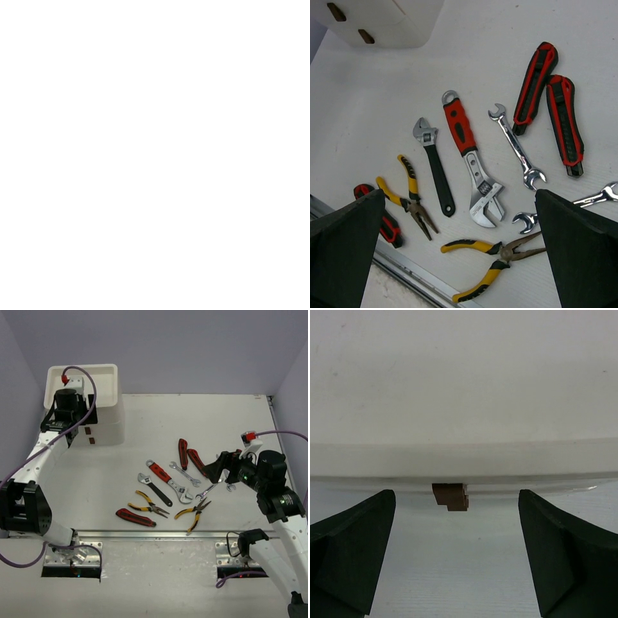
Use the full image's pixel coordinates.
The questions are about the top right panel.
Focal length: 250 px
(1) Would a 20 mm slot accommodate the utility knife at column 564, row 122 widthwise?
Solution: No
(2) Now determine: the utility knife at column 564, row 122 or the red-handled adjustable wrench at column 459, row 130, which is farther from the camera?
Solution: red-handled adjustable wrench
